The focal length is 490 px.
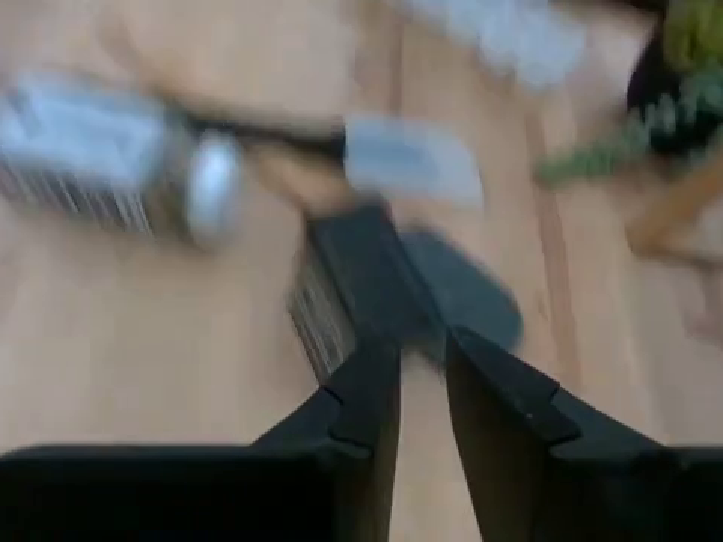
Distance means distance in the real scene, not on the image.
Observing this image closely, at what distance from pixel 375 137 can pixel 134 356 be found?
0.565ft

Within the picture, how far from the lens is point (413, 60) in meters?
0.341

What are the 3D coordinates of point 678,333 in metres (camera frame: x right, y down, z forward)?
(0.187, 0.037, 0.281)

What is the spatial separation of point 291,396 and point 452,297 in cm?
9.4

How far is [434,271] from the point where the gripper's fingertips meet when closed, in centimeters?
15.1

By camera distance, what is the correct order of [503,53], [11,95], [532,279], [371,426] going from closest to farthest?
[371,426] → [11,95] → [532,279] → [503,53]

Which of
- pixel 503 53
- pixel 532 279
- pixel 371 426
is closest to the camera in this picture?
pixel 371 426

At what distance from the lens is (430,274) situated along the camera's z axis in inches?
10.04

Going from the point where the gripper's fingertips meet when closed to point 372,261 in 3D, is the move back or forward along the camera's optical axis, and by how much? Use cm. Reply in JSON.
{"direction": "forward", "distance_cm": 6.8}

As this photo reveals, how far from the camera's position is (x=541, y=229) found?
295 millimetres

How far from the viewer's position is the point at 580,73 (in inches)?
14.87

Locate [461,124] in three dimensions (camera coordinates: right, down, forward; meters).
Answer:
(0.066, -0.097, 0.322)

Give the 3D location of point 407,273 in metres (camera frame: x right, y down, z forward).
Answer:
(0.017, 0.001, 0.179)

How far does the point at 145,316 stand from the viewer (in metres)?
0.222

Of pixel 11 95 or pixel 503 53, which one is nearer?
pixel 11 95

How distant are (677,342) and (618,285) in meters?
0.046

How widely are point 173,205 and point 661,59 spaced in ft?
1.061

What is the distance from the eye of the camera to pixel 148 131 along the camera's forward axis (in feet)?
0.706

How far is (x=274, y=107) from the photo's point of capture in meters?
0.294

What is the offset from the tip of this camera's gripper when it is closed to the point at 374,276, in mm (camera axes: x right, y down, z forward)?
(-10, -17, 65)

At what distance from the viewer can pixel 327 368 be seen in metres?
0.207

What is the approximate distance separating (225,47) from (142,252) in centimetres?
15.1

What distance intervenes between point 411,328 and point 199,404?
10.2 centimetres

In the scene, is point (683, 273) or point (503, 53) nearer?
point (683, 273)

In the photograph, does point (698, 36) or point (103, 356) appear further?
point (698, 36)

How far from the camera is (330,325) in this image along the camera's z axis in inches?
7.28

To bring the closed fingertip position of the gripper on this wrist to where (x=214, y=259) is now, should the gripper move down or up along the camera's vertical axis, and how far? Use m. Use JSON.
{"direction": "up", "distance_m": 0.024}
